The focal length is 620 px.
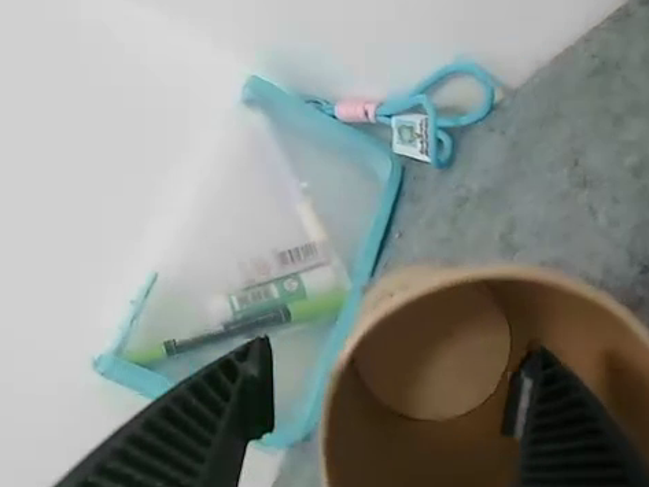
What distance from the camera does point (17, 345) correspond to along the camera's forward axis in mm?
332

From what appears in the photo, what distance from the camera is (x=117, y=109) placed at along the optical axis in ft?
1.209

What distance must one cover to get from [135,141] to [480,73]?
202 millimetres

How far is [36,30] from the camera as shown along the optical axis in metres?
0.361

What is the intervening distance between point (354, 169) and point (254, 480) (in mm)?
205

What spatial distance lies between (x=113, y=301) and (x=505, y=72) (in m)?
0.246

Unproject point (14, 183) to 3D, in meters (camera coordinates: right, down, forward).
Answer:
(-0.174, -0.034, 0.344)

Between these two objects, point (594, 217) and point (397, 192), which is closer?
point (594, 217)

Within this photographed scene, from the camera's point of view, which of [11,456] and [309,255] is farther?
[309,255]

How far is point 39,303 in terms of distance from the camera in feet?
1.110

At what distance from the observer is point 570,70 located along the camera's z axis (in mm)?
272

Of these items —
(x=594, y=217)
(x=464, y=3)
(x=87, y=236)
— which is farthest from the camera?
(x=87, y=236)

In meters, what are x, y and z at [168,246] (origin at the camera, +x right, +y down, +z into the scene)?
(-0.092, 0.002, 0.362)

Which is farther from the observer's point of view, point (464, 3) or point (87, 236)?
point (87, 236)

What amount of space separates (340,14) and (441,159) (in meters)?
0.098

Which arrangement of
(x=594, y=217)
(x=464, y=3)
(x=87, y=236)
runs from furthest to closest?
(x=87, y=236) > (x=464, y=3) > (x=594, y=217)

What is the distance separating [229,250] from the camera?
14.61 inches

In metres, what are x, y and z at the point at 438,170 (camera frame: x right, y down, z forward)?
(0.066, -0.042, 0.362)

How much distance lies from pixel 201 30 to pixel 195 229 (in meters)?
0.126

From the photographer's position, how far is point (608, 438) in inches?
3.97

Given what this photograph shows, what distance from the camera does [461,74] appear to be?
33.3cm

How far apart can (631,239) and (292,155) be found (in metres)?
0.245

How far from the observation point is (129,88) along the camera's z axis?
37.3cm
